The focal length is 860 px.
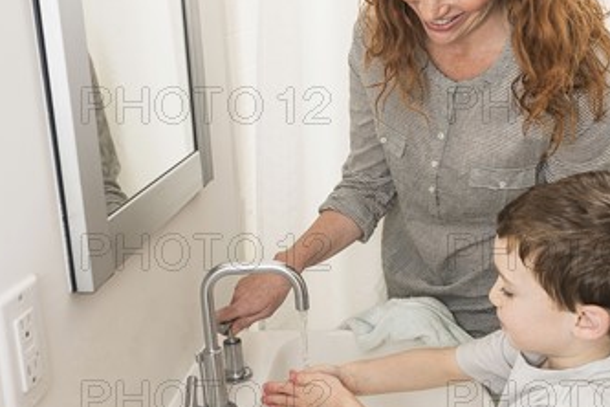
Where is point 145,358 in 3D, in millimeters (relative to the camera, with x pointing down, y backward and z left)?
(191, -1069, 198)

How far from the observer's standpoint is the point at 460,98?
1136mm

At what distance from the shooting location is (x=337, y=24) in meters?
1.47

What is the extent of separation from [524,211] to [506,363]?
9.1 inches

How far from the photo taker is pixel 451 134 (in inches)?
45.4

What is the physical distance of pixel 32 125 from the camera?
747 mm

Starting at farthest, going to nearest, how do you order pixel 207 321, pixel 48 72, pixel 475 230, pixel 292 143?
pixel 292 143 > pixel 475 230 > pixel 207 321 > pixel 48 72

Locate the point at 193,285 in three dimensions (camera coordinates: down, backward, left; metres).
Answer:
(0.12, -1.28, 0.17)

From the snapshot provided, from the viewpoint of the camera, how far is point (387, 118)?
1.20 metres

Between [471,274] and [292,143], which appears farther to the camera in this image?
[292,143]

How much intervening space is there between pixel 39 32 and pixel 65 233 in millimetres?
192

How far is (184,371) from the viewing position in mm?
1245

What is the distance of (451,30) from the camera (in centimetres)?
104

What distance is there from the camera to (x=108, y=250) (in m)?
0.87

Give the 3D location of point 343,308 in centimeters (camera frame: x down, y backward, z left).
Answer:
(19, -161, -7)

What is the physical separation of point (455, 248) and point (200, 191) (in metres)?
0.38

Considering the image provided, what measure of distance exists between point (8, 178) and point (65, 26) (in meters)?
0.15

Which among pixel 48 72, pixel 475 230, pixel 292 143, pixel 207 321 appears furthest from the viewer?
pixel 292 143

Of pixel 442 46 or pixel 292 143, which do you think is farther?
pixel 292 143

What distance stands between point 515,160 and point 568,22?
0.60ft

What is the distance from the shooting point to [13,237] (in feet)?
2.37

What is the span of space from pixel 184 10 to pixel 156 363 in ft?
1.62
